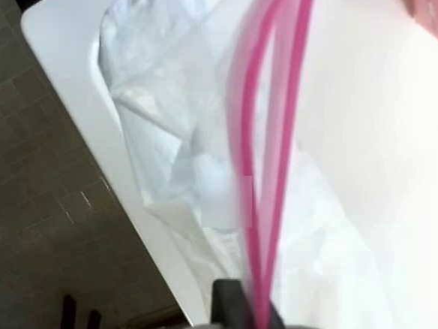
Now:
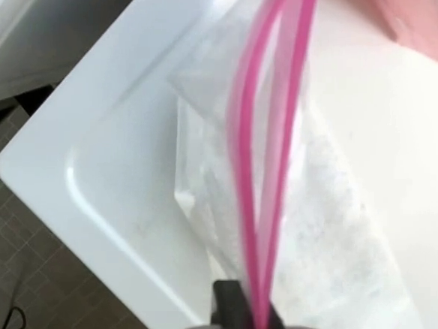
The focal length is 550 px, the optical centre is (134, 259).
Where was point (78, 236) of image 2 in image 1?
[84, 110]
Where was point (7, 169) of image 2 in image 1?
[32, 24]
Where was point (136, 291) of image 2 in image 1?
[123, 173]
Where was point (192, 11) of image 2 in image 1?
out of view
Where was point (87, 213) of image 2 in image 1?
[99, 90]
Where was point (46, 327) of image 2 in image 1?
out of view
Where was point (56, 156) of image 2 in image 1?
[86, 28]
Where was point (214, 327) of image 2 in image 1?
on the gripper
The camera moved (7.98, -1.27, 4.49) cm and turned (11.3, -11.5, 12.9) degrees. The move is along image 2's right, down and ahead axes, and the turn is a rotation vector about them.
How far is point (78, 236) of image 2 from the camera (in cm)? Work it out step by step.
In image 1: (84, 110)
Lens distortion: small
With the camera's turn undone = (84, 110) rotated by (-11.3, 11.5, -12.9) degrees = (175, 224)
Parallax in x = 175 - 78 = 97 px
Pixels from centre = 175 - 134 = 41 px
Depth = (focal length · move right - pixels from centre · move ahead) / parallax = (550 · 7.98 - 41 · 4.49) / 97 = (4389 - 184.09) / 97 = 4204.91 / 97 = 43.3 cm
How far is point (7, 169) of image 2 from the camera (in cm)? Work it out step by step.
In image 1: (32, 24)
Lens distortion: small
With the camera's turn undone = (32, 24) rotated by (-11.3, 11.5, -12.9) degrees = (111, 161)
Parallax in x = 111 - 7 = 104 px
Pixels from centre = 111 - 134 = -23 px
Depth = (focal length · move right - pixels from centre · move ahead) / parallax = (550 · 7.98 - (-23) · 4.49) / 104 = (4389 - (-103.27)) / 104 = 4492.27 / 104 = 43.2 cm
